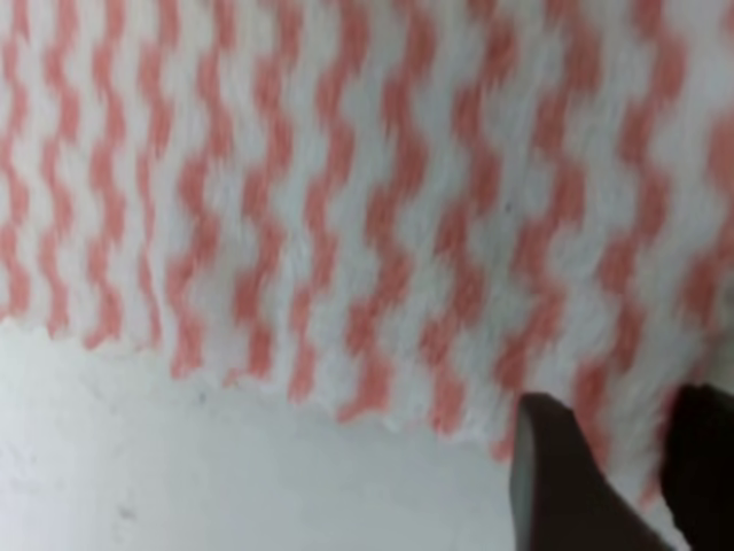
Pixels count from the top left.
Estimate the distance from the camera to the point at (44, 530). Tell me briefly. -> It's 177 millimeters away.
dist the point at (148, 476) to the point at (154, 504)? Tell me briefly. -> Looks like 7 millimeters.
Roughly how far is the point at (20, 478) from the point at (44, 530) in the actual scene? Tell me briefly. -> Straight line: 15 millimeters.
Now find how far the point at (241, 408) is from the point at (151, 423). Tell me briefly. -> 23 millimeters or so.
